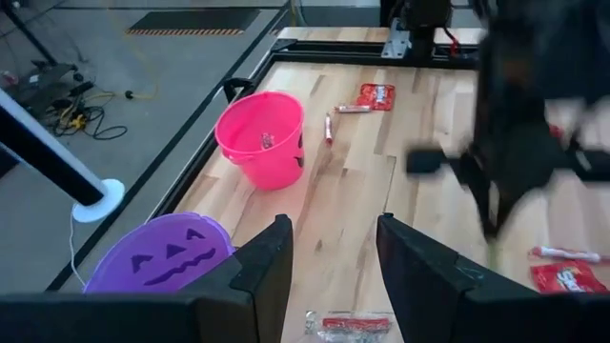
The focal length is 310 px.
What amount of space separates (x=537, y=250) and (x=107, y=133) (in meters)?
2.57

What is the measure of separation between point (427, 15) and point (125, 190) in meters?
1.85

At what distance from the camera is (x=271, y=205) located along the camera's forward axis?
1.731 ft

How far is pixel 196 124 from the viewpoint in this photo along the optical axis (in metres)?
2.12

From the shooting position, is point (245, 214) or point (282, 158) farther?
point (245, 214)

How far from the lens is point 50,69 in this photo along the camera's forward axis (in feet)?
8.90

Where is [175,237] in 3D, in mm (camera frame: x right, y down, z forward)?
(-172, 83, 401)

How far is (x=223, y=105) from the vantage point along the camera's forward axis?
220.9 cm

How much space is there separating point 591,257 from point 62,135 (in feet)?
9.73

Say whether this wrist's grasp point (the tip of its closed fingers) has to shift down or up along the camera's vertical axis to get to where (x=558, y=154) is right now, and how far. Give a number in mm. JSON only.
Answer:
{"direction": "up", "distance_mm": 33}

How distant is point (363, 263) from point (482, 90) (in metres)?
0.27

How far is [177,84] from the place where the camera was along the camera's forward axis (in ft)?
8.22

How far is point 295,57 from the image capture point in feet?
2.62

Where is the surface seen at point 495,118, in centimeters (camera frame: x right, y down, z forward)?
(15.8, -4.7, 25.9)

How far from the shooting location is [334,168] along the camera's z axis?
0.56m

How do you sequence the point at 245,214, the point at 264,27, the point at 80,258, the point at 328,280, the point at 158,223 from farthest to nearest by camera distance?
the point at 264,27
the point at 80,258
the point at 245,214
the point at 328,280
the point at 158,223

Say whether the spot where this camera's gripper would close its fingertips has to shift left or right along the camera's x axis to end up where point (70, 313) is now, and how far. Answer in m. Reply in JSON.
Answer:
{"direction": "left", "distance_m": 0.038}

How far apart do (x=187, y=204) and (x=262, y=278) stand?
0.54 meters

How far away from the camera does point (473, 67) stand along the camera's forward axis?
2.175 ft

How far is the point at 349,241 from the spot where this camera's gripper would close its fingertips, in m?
0.37

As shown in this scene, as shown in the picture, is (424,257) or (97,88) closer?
(424,257)

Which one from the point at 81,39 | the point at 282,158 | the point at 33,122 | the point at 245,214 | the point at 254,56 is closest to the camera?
the point at 282,158

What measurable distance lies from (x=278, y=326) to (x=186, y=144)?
6.856 ft

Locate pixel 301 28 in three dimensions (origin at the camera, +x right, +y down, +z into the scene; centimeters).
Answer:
(-1.8, -42.4, 89.2)

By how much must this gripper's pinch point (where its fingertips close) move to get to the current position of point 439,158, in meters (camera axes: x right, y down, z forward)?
(0.122, -0.035, 0.199)

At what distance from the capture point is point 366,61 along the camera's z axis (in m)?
0.74

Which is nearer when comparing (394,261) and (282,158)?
(394,261)
